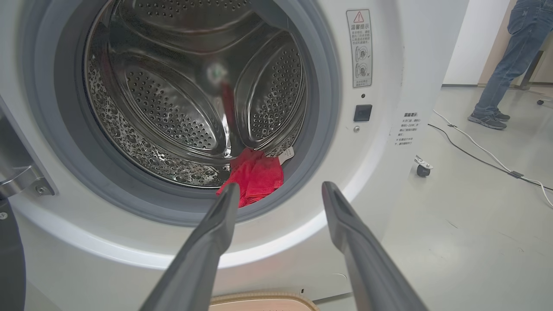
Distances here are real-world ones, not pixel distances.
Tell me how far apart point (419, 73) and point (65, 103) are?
397 mm

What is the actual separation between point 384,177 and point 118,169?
373 mm

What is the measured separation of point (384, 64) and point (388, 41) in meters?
0.023

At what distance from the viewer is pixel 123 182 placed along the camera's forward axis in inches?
10.62

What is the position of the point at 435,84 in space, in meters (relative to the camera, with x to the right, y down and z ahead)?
(0.193, -0.099, 0.249)

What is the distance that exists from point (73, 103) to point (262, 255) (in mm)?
331

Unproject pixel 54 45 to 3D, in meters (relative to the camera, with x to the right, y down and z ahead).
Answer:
(-0.207, -0.113, 0.182)

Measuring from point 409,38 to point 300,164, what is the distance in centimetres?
18.8

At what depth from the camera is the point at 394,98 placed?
0.817ft

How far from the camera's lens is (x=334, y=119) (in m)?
0.265

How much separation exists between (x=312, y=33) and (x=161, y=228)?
1.064 ft

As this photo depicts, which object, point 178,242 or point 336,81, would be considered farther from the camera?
point 178,242

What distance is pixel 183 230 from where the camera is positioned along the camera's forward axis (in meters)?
0.321

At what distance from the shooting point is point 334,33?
21.5 cm

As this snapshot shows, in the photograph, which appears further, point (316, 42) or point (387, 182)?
point (387, 182)

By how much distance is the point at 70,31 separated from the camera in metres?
0.192

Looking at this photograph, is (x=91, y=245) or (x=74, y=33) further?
(x=91, y=245)

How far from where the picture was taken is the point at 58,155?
0.753ft

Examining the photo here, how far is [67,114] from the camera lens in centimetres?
22.1

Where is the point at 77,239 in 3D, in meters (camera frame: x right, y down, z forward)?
(-0.270, 0.099, 0.274)

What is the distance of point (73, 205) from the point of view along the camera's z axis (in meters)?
0.262
